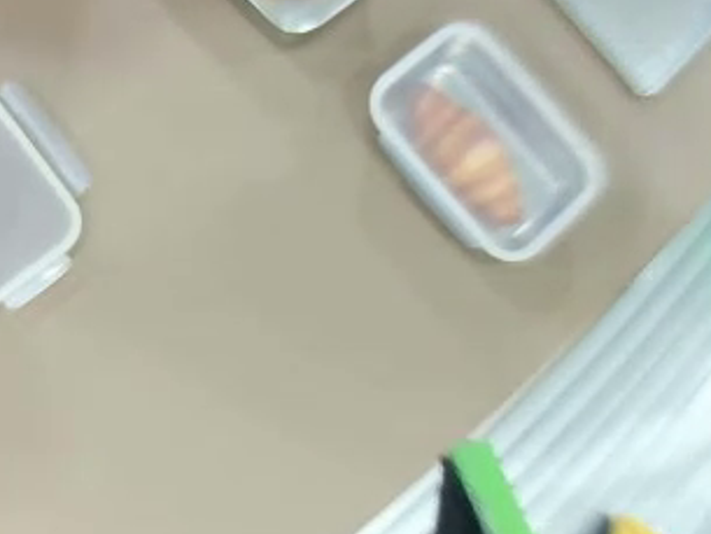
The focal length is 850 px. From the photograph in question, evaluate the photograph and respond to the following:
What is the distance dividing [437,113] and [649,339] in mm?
383

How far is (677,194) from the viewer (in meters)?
0.790

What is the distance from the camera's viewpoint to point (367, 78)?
0.745 m

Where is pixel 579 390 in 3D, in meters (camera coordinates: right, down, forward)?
(0.242, 0.131, 0.883)

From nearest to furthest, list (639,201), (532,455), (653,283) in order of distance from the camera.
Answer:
(639,201) → (532,455) → (653,283)

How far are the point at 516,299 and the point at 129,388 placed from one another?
13.30 inches

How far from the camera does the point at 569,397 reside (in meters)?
0.879

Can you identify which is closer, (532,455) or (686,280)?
(532,455)

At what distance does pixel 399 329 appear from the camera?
0.710 m

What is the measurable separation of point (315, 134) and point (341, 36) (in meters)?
0.099

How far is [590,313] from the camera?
747mm

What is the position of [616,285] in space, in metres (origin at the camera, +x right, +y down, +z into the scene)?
(0.242, 0.018, 0.758)

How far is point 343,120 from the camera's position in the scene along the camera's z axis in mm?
733

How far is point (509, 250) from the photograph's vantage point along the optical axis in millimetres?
680

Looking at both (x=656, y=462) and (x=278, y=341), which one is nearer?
(x=278, y=341)

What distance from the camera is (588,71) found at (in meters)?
0.795

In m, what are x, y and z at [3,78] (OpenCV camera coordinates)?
(-0.303, -0.165, 0.679)

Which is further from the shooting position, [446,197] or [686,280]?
[686,280]

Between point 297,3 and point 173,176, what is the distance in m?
0.198

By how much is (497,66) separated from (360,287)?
0.737ft

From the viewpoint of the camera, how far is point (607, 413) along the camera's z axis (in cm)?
88.5

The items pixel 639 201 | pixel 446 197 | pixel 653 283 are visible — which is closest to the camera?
pixel 446 197

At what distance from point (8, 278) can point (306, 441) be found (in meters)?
0.278
